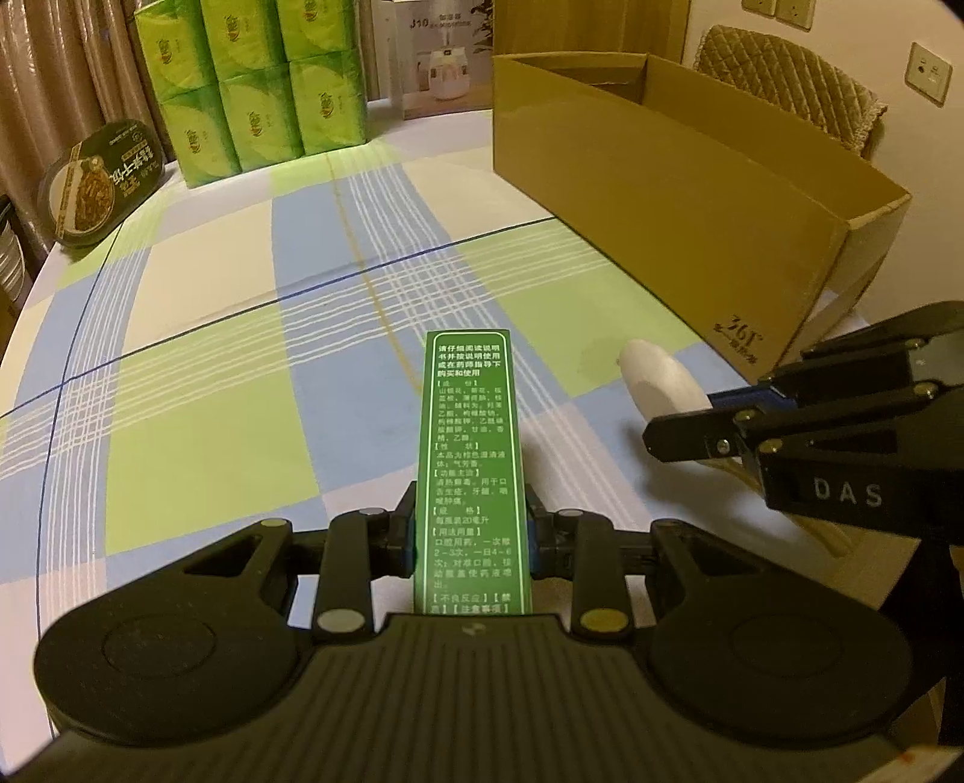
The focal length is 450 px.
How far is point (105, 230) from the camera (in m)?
0.39
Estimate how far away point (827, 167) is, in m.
0.27
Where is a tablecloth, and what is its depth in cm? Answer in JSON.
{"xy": [253, 336], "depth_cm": 28.7}
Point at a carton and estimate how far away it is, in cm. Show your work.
Pixel: (472, 470)
Edges: (417, 473), (523, 471)
Size in pixels = sqrt((523 - 417)^2 + (473 - 471)^2) = 106 px
Actual size: about 2.9 cm
Depth = focal length * actual size / size in pixels = 450 * 2.9 / 106 = 12.3 cm
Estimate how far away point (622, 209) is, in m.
0.29
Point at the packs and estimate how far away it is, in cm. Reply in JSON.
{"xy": [253, 79], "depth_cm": 37.3}
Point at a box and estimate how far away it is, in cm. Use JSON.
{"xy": [663, 204], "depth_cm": 25.5}
